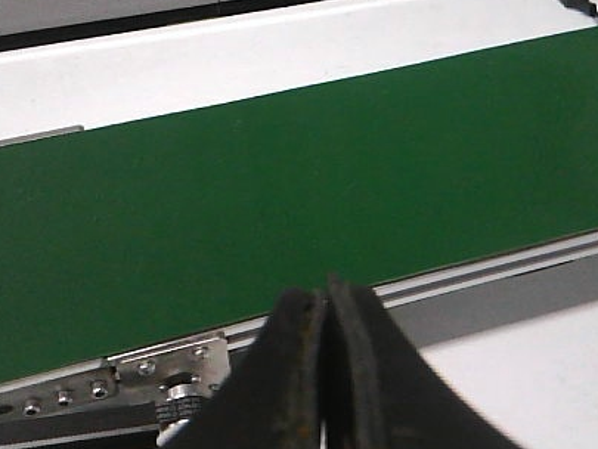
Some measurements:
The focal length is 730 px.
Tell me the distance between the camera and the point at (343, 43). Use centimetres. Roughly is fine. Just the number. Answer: 58
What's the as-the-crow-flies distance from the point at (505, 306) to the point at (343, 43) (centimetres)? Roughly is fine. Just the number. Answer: 27
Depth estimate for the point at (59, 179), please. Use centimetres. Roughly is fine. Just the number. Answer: 40
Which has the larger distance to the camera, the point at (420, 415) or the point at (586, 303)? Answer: point at (586, 303)
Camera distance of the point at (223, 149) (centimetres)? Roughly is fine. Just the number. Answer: 41
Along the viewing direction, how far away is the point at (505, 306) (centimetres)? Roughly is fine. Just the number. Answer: 40
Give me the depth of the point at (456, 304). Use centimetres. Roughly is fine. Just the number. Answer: 38
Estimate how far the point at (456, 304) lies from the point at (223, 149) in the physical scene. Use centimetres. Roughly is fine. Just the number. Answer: 15
